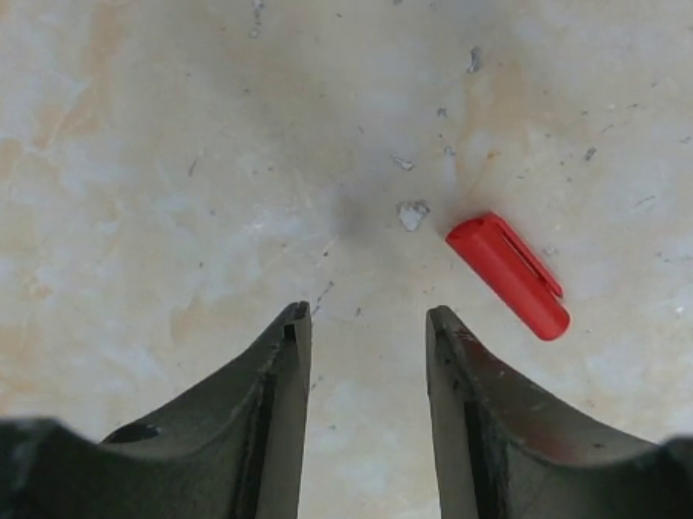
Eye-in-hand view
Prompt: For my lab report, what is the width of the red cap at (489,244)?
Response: 1.4 cm.

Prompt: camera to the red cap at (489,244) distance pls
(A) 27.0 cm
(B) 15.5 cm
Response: (B)

